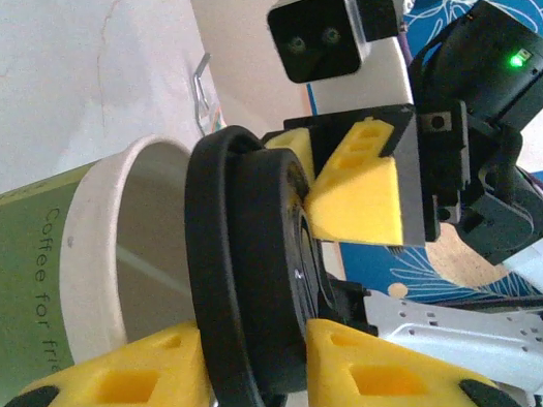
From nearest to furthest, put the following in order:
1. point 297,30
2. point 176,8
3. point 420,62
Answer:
point 297,30, point 420,62, point 176,8

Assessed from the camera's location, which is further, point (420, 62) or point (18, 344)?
point (420, 62)

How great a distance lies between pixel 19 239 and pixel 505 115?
10.21 inches

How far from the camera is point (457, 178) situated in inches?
7.39

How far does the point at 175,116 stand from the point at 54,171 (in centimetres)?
20.4

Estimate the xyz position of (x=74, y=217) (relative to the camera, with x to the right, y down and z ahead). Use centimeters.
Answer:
(-4.4, 0.3, 8.8)

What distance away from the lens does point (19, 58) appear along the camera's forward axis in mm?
213

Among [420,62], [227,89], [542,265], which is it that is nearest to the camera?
[420,62]

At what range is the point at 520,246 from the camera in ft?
1.005

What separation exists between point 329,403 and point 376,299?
368mm

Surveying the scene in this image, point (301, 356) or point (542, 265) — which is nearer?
point (301, 356)

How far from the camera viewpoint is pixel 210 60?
2.048 feet

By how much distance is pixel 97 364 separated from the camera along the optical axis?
70 millimetres

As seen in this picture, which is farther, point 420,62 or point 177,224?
point 420,62

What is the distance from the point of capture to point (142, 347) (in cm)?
7.6

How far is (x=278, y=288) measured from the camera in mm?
85

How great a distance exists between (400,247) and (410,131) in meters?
0.048

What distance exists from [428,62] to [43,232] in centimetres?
24.0

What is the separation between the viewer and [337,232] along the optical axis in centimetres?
14.4

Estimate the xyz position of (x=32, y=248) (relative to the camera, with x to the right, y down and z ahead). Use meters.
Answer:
(-0.055, 0.010, 0.091)

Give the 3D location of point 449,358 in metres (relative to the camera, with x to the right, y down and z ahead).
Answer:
(0.165, 0.145, 0.390)

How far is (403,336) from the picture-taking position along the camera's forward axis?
0.387m

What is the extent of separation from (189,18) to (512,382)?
1.781ft
